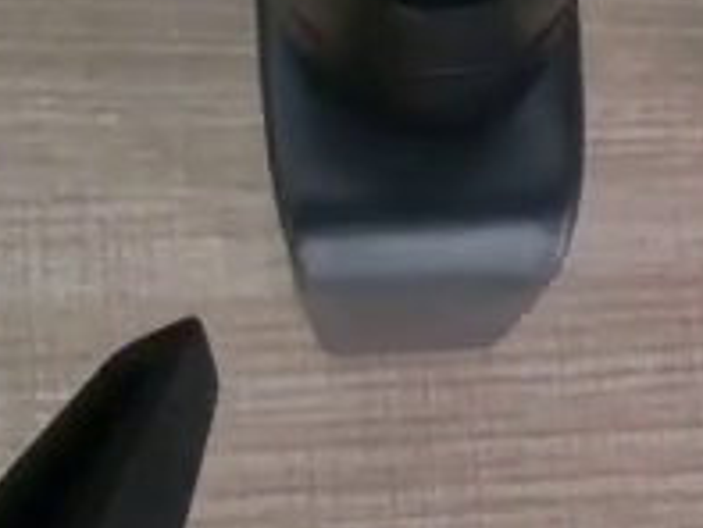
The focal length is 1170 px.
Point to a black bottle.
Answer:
(419, 58)

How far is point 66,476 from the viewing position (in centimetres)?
10.3

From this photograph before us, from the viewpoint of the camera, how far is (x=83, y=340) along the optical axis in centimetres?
24.6

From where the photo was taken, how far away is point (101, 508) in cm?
9.9

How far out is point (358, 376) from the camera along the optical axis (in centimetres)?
24.0
